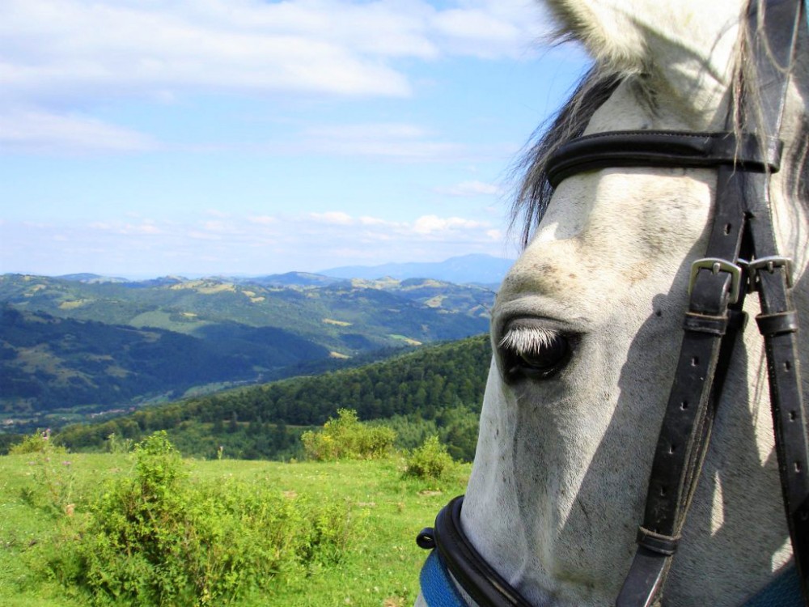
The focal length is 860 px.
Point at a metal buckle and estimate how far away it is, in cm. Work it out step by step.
Location: (770, 268)
Edge pixels: (747, 270), (791, 266)
Size in the image = sqrt((791 - 747)^2 + (270 - 266)^2) = 44 px
Actual size: about 2.8 cm
Distance from the camera = focal length * actual size / size in the image = 860 * 2.8 / 44 = 54.7 cm
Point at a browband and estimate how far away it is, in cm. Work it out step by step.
Location: (662, 151)
Edge pixels: (548, 159), (781, 148)
Size in the image = sqrt((781 - 548)^2 + (159 - 148)^2) = 233 px
Actual size: about 16.5 cm
Distance from the camera = focal length * actual size / size in the image = 860 * 16.5 / 233 = 60.9 cm
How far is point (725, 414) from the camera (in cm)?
57.8
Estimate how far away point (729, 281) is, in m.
0.551
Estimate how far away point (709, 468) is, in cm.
58.0
